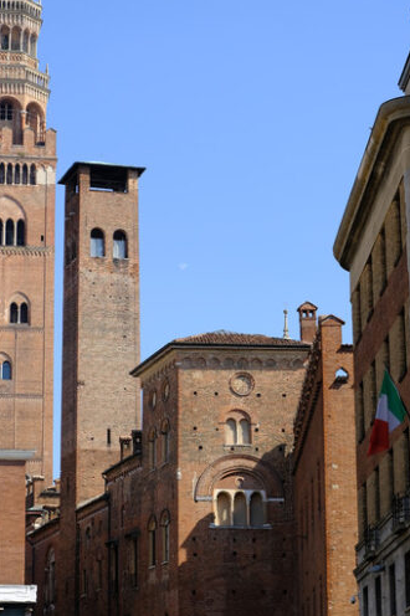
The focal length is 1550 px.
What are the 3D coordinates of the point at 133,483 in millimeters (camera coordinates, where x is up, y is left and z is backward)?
(-8202, 3336, -72769)

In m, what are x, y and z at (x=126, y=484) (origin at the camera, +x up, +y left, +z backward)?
(-8.41, 3.75, -74.08)

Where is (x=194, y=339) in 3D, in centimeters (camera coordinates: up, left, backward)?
(-138, 46, -6787)

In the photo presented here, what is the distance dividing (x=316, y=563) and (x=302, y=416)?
22.3 ft

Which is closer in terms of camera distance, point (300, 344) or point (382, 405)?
point (382, 405)

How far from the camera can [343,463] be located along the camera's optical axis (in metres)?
54.2

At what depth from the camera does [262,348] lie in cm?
6717

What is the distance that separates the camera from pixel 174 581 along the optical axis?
65.0 meters

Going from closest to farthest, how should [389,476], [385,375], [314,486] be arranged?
[385,375]
[389,476]
[314,486]

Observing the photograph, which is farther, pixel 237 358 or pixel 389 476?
pixel 237 358

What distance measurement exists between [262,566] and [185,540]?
3.37m

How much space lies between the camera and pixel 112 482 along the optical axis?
76.6m

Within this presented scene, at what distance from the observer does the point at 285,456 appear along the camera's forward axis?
219 ft

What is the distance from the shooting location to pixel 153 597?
68025mm

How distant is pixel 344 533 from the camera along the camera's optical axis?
5440 cm

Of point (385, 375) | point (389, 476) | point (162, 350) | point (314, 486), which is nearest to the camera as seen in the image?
point (385, 375)

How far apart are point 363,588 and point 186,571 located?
24.7m

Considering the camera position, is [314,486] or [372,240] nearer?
[372,240]

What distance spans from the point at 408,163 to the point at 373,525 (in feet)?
31.3

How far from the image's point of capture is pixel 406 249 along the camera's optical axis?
34.7 meters

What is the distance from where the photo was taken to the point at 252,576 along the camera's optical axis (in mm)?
64793

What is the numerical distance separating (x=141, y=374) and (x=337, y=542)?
20243 mm

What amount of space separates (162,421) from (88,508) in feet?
41.8
